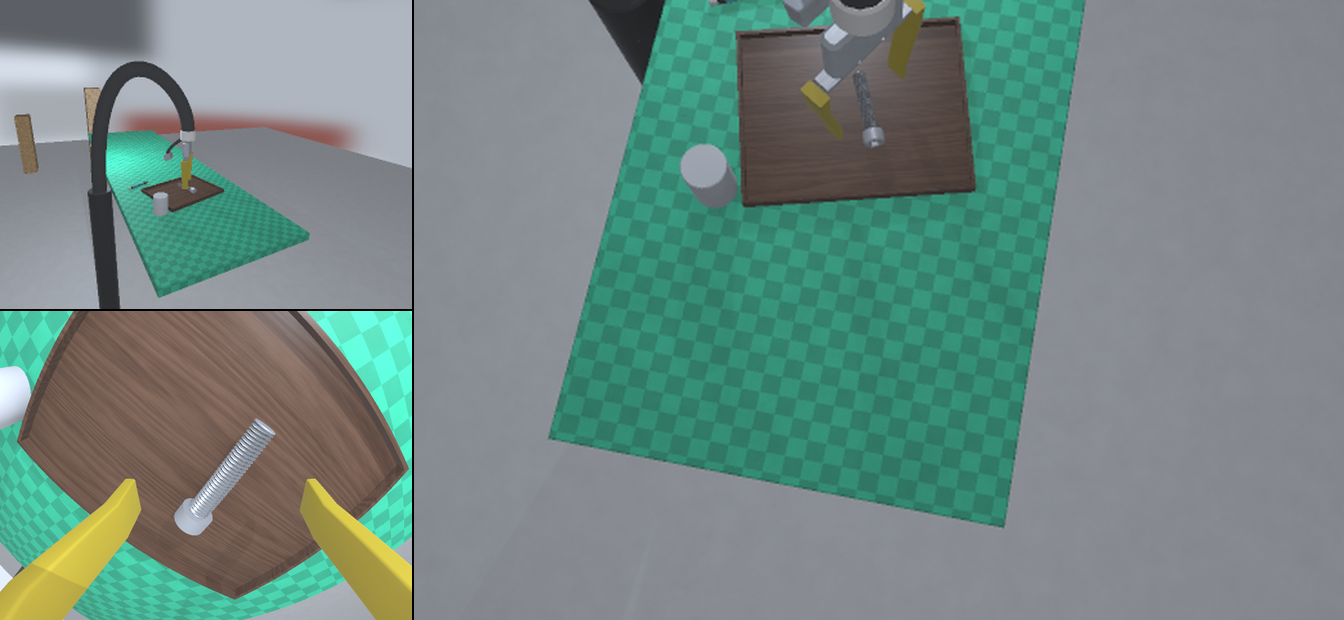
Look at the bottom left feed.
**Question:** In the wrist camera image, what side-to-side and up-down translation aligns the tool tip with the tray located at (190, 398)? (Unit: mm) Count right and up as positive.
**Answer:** [-19, 52]

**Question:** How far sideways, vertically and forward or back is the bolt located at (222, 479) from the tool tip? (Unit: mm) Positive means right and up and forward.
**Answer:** [1, 5, 13]

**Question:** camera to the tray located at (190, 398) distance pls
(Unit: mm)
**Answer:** 136

